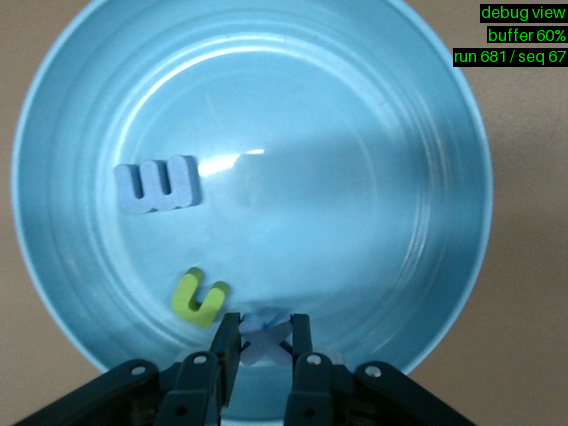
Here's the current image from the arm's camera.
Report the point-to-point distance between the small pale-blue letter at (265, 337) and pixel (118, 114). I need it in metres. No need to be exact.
Best guess: 0.12 m.
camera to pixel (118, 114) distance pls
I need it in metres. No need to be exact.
Depth: 0.16 m.
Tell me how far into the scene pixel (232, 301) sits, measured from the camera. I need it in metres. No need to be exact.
Estimated at 0.17 m.
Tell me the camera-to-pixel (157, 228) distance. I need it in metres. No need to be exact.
0.17 m or so.
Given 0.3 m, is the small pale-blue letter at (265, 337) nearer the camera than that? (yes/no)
yes
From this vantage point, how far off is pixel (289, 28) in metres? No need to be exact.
Roughly 0.15 m.
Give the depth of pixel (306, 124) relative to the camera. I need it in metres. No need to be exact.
Its depth is about 0.16 m.
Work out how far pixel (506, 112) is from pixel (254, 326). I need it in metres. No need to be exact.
0.15 m or so.
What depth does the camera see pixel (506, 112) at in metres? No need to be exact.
The camera is 0.16 m from pixel (506, 112).
